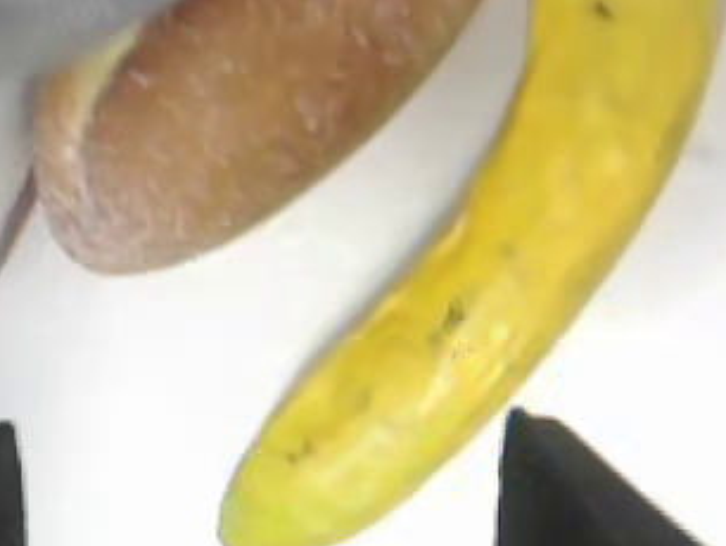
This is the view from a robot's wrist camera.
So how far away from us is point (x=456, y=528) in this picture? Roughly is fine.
30 centimetres.
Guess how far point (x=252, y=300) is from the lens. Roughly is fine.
31 centimetres.
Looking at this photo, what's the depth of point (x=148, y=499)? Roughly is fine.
32 centimetres.
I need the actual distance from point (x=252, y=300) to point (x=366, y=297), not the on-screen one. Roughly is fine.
3 centimetres.
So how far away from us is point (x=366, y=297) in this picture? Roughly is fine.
30 centimetres.
